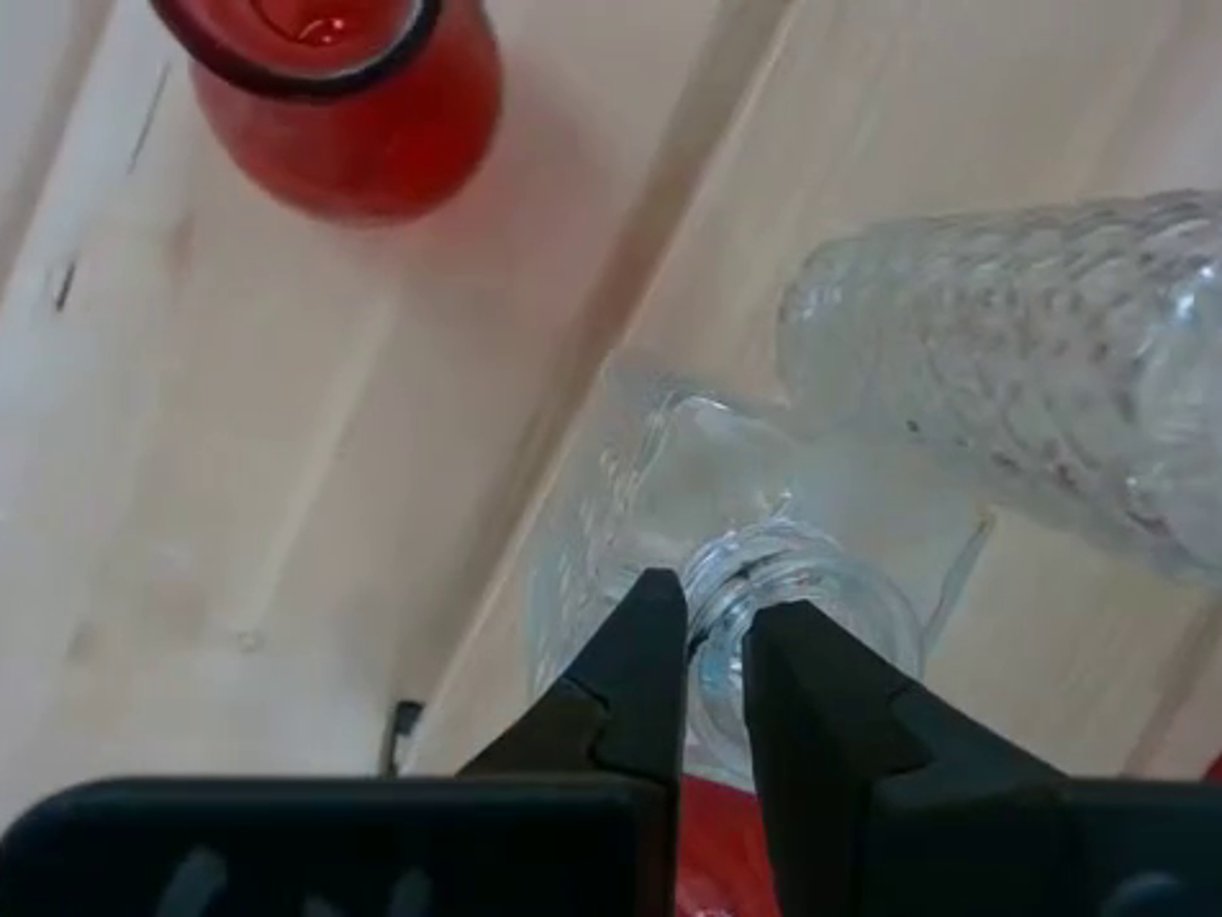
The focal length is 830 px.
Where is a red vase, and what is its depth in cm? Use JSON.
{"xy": [345, 86], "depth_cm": 12.3}
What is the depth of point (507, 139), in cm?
22.5
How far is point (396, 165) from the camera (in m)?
0.176
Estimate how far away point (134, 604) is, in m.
0.231
